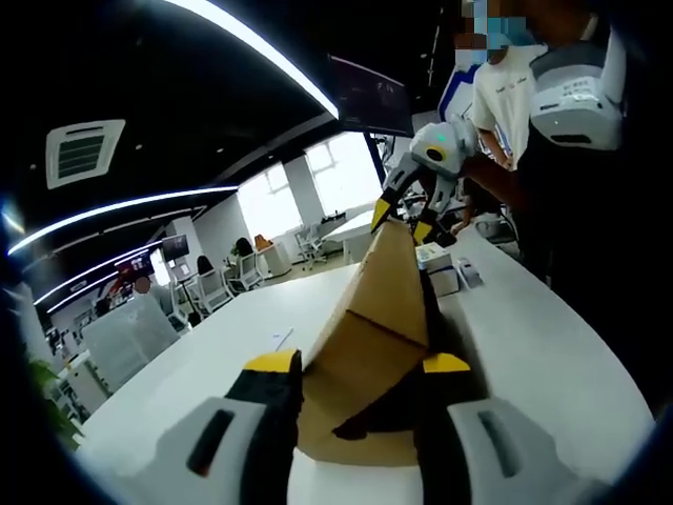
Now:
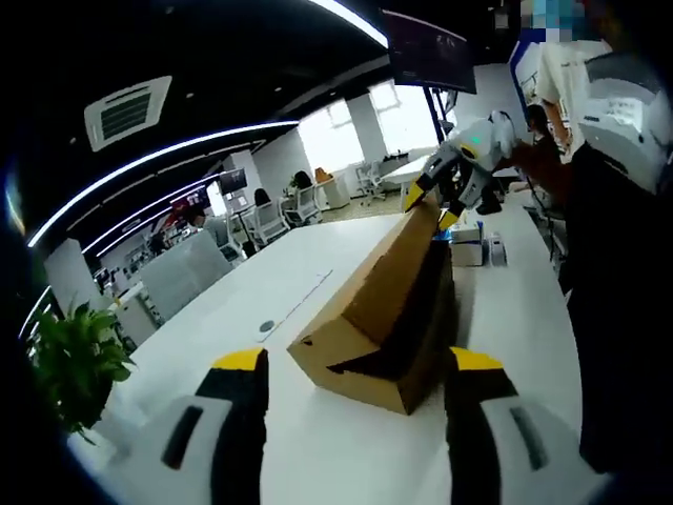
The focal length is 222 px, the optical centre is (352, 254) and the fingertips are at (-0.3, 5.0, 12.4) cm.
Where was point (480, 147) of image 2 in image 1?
[446, 145]
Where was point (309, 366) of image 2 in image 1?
[307, 440]
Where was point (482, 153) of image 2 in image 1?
[449, 150]
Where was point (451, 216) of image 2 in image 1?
[424, 226]
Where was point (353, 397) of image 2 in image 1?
[362, 463]
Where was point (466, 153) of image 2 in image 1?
[432, 154]
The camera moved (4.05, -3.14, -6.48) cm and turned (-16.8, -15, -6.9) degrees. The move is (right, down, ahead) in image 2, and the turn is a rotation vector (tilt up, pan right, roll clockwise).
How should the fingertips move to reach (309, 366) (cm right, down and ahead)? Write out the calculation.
Match in image 1: (307, 440)
Lens distortion: too large to triangulate
Depth by eye ≈ 25.0 cm
Right of the camera ≈ -5.4 cm
Down from the camera ≈ 14.2 cm
Offset = (right, down, depth) - fingertips = (-5.4, 14.2, 25.0) - (-0.3, 5.0, 12.4) = (-5.1, 9.2, 12.6) cm
Between the fingers? no
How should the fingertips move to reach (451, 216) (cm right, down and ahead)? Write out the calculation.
Match in image 1: (424, 226)
Lens distortion: small
With the camera's turn undone = (424, 226) rotated by (16.8, 15, 6.9) degrees = (515, 161)
Parallax in x = 515 - 451 = 64 px
Pixels from centre = 515 - 352 = 163 px
Depth = (focal length * move right - pixels from centre * move ahead) / parallax = (222 * 4.05 - 163 * (-6.48)) / 64 = (899.1 - (-1056.24)) / 64 = 1955.34 / 64 = 30.6 cm
Right of the camera ≈ 14.8 cm
Down from the camera ≈ -5.7 cm
Offset = (right, down, depth) - fingertips = (14.8, -5.7, 30.6) - (-0.3, 5.0, 12.4) = (15.1, -10.7, 18.2) cm
Between the fingers? no
